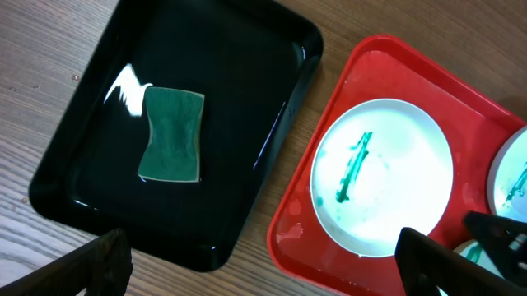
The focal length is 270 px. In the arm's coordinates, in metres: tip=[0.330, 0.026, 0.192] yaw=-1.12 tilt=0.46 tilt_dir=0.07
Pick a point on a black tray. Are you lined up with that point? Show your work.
Black tray: at (247, 66)
Going straight down, the gripper lands at: (229, 173)
Gap right in the picture ≈ 0.018 m
Gap up in the picture ≈ 0.118 m
Picture right, in the arm's axes = (cos(yaw), sin(yaw)) = (cos(-1.12), sin(-1.12)) = (0.436, -0.900)
Picture up, in the arm's axes = (-sin(yaw), cos(yaw)) = (0.900, 0.436)
Move = gap right × picture right + gap up × picture up = 0.018 × (0.436, -0.900) + 0.118 × (0.900, 0.436) = (0.114, 0.035) m
Target = tip + move = (0.330, 0.026) + (0.114, 0.035) = (0.444, 0.061) m
Length of the move = √(0.114² + 0.035²) = 0.119 m
Lined up (within 0.02 m)? 0.119 ≥ 0.02, so no
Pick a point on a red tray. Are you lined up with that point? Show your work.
Red tray: at (296, 238)
Going straight down, the gripper lands at: (229, 173)
Gap right in the picture ≈ 0.079 m
Gap up in the picture ≈ -0.079 m
Picture right, in the arm's axes = (cos(yaw), sin(yaw)) = (cos(-1.12), sin(-1.12)) = (0.436, -0.900)
Picture up, in the arm's axes = (-sin(yaw), cos(yaw)) = (0.900, 0.436)
Move = gap right × picture right + gap up × picture up = 0.079 × (0.436, -0.900) + (-0.079) × (0.900, 0.436) = (-0.037, -0.106) m
Target = tip + move = (0.330, 0.026) + (-0.037, -0.106) = (0.293, -0.080) m
Length of the move = √((-0.037)² + (-0.106)²) = 0.112 m
Lined up (within 0.02 m)? 0.112 ≥ 0.02, so no
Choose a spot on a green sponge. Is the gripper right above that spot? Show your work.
Green sponge: at (171, 134)
Going straight down, the gripper lands at: (229, 173)
Gap right in the picture ≈ -0.057 m
Gap up in the picture ≈ 0.042 m
Picture right, in the arm's axes = (cos(yaw), sin(yaw)) = (cos(-1.12), sin(-1.12)) = (0.436, -0.900)
Picture up, in the arm's axes = (-sin(yaw), cos(yaw)) = (0.900, 0.436)
Move = gap right × picture right + gap up × picture up = -0.057 × (0.436, -0.900) + 0.042 × (0.900, 0.436) = (0.013, 0.070) m
Target = tip + move = (0.330, 0.026) + (0.013, 0.070) = (0.343, 0.096) m
Length of the move = √(0.013² + 0.070²) = 0.071 m
Lined up (within 0.02 m)? 0.071 ≥ 0.02, so no
